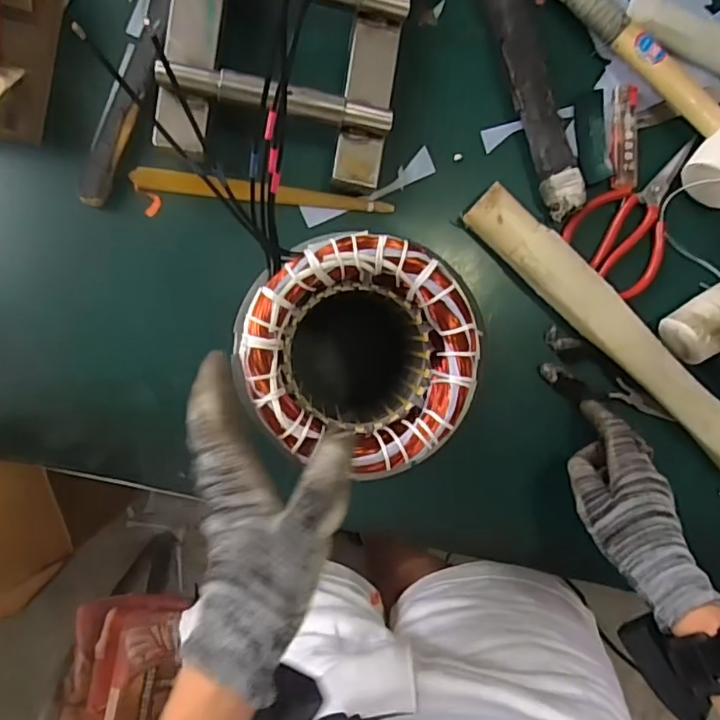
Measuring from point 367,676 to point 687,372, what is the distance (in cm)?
35.4

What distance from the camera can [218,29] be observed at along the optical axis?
44.2 centimetres

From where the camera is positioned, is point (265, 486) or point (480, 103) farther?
point (480, 103)

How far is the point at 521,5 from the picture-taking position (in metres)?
0.470

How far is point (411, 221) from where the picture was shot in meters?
0.493

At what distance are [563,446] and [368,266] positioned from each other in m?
0.282

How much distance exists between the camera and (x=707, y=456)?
49.9cm

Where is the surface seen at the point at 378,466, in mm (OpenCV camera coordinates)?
(10, 60, 321)

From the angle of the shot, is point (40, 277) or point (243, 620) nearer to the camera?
point (243, 620)

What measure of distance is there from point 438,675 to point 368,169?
37.9 cm

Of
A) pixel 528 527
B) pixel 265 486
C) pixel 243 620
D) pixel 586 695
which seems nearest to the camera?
pixel 243 620

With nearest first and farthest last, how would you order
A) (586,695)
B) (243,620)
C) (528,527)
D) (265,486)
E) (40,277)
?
(243,620), (265,486), (586,695), (40,277), (528,527)

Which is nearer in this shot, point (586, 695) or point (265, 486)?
point (265, 486)

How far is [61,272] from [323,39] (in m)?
0.289

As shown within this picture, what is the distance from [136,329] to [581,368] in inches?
15.43

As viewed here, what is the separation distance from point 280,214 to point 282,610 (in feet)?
1.068

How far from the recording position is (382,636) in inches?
18.78

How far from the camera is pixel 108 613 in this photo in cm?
70.2

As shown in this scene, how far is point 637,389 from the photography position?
0.494 meters

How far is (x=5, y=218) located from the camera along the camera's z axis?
464mm

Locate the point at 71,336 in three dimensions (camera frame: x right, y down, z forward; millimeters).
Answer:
(-241, -20, 477)

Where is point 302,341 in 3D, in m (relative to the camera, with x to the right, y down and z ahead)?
(-0.047, -0.015, 0.464)

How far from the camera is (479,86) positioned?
490 mm
